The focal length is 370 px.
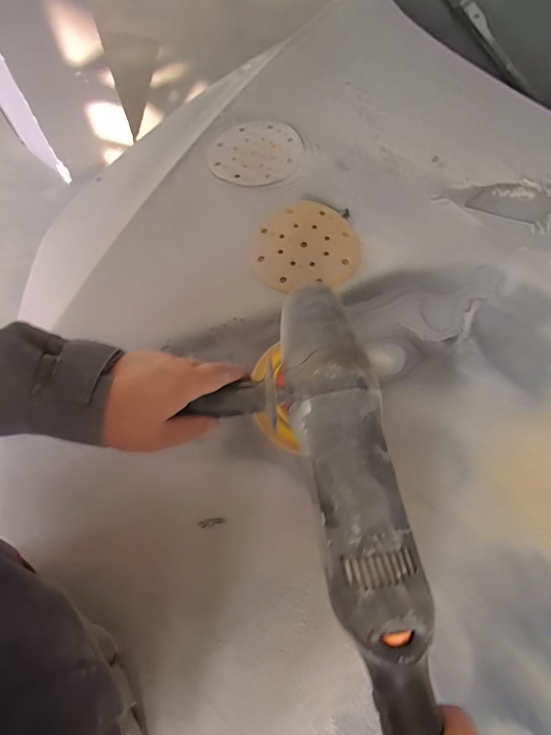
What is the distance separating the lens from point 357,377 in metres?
0.288

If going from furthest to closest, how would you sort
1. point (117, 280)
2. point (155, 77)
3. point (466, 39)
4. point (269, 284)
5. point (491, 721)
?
point (155, 77) → point (466, 39) → point (117, 280) → point (269, 284) → point (491, 721)

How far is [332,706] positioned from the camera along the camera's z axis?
1.072 ft

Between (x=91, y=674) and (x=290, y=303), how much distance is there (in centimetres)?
30.2

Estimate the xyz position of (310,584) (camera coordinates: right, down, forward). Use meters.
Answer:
(0.034, 0.211, 0.353)

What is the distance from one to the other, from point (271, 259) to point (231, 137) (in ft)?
0.822

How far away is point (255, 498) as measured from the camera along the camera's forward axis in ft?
1.253

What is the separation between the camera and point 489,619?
1.131ft

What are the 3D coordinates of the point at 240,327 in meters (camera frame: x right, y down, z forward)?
(-0.044, -0.050, 0.457)

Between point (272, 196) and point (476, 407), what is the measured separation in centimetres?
38.9

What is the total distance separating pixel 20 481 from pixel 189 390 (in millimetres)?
317

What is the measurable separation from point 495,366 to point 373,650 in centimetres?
32.6

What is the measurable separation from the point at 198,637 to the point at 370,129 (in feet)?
2.303

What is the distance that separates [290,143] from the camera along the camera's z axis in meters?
0.568

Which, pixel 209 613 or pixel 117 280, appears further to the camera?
pixel 117 280

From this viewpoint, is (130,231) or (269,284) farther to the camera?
(130,231)

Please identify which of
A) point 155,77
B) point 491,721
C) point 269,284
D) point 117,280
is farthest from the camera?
point 155,77

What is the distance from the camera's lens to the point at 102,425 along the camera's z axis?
0.847 ft

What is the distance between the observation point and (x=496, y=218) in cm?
50.2

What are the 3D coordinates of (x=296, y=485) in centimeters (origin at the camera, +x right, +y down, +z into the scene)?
(2.1, 12.1, 37.4)

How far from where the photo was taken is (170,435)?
0.925ft

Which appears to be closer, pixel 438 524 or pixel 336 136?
pixel 438 524

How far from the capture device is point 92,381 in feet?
0.840
